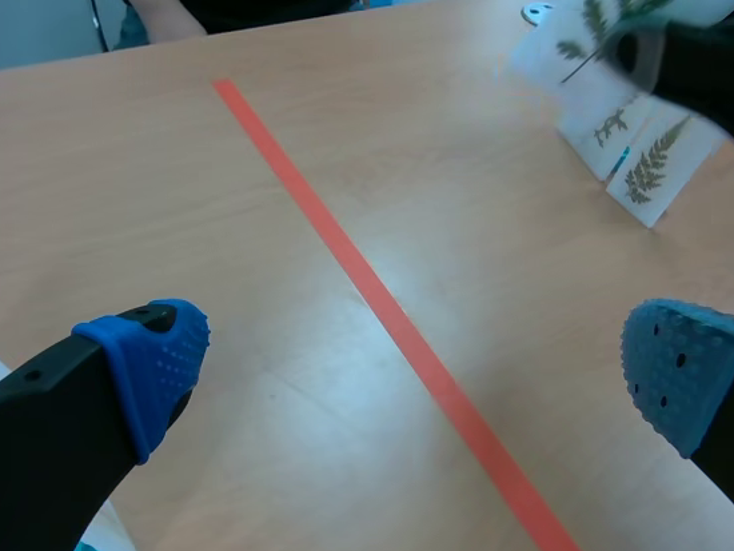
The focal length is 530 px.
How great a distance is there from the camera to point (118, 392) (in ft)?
0.284

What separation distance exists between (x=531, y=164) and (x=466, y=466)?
11.78 inches

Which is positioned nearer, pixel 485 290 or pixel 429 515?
pixel 429 515

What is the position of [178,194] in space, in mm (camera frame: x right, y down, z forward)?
(-152, -66, 428)

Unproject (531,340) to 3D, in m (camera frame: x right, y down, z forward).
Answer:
(0.117, 0.046, 0.368)

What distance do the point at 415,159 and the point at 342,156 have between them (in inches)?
2.62

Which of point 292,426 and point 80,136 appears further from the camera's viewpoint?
point 80,136

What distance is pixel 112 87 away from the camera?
509 millimetres

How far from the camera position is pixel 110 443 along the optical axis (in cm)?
8.6

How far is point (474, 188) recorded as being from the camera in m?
0.463

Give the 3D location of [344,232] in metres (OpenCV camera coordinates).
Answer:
(-0.017, -0.033, 0.418)

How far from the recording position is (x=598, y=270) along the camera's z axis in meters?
0.416

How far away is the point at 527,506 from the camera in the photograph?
0.296 metres

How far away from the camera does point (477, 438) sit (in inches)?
12.58

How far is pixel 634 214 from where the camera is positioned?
0.463m

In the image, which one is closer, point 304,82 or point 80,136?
point 80,136

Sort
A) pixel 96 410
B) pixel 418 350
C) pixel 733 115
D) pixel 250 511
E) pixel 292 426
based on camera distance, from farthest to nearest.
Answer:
1. pixel 418 350
2. pixel 292 426
3. pixel 250 511
4. pixel 733 115
5. pixel 96 410

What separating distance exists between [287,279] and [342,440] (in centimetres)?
12.8

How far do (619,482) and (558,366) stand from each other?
8.2cm

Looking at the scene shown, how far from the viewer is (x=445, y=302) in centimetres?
38.3

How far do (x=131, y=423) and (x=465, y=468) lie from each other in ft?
0.839

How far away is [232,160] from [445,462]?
1.000ft

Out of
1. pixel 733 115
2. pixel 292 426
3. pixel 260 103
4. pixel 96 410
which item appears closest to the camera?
pixel 96 410
